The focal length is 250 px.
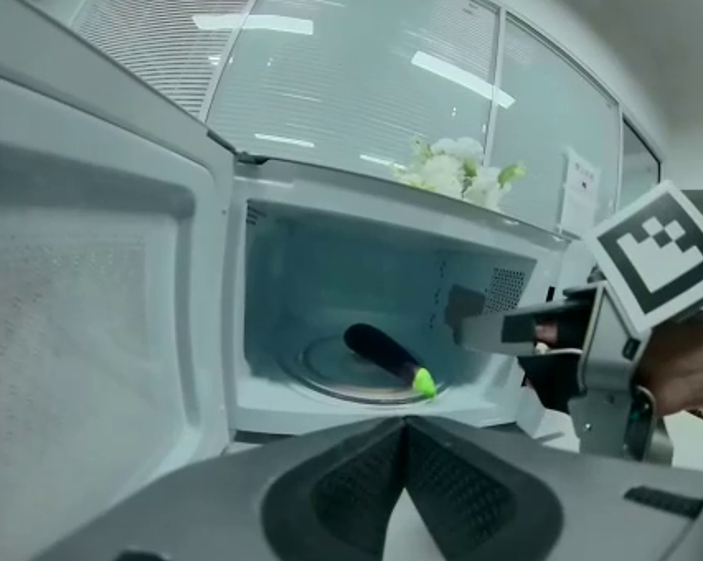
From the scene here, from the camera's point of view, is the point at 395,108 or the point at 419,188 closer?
the point at 419,188

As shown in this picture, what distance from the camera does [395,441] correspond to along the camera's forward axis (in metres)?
0.09

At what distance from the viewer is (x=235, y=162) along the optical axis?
0.17 metres

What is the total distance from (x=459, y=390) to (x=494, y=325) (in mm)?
160

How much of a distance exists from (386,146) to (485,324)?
2.816 feet

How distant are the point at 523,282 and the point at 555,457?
22.7 centimetres

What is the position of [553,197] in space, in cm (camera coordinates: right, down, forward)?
(97.9, -44.1, 95.9)

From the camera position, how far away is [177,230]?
134 mm

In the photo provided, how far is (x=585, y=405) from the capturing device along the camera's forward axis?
0.10 m

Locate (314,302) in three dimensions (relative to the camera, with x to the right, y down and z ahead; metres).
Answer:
(-0.070, 0.042, 0.474)

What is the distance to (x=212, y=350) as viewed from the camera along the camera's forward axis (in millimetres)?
172

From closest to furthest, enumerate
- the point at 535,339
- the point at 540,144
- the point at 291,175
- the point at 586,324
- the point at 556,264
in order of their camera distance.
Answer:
1. the point at 586,324
2. the point at 535,339
3. the point at 291,175
4. the point at 556,264
5. the point at 540,144

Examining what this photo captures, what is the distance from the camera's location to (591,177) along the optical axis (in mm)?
973

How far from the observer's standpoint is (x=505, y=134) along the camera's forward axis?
2.900 feet

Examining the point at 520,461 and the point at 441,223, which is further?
the point at 441,223

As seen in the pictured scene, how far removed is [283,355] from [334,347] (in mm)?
79

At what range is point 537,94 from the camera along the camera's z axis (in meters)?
0.87
